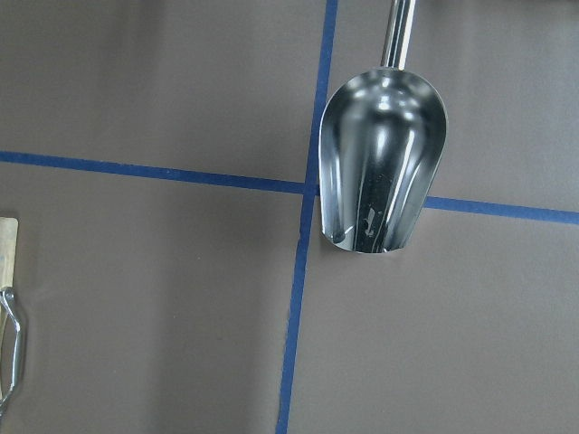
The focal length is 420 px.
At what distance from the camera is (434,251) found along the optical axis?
1.176ft

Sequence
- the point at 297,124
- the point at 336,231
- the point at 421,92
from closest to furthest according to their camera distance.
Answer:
the point at 421,92, the point at 336,231, the point at 297,124

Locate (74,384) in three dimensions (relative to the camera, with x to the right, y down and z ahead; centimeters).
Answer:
(-19.3, 15.1, 37.2)

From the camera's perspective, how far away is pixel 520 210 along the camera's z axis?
1.164 feet

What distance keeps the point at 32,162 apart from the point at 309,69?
0.266 m

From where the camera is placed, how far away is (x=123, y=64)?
379 millimetres

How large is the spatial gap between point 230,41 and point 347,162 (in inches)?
6.16

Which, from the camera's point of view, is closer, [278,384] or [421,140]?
[421,140]

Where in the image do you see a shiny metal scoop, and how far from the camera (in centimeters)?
(385, 172), 33.0 centimeters

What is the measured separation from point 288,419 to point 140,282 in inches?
6.93

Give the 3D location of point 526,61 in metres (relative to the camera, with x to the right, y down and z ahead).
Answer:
(0.202, -0.132, 0.358)

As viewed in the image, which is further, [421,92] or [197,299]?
[197,299]

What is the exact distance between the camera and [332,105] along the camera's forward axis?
1.063ft

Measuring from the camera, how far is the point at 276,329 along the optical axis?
1.194 ft

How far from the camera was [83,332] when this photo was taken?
37.3cm

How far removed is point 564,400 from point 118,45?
496mm

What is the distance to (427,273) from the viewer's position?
0.358m

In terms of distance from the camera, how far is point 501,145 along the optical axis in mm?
357
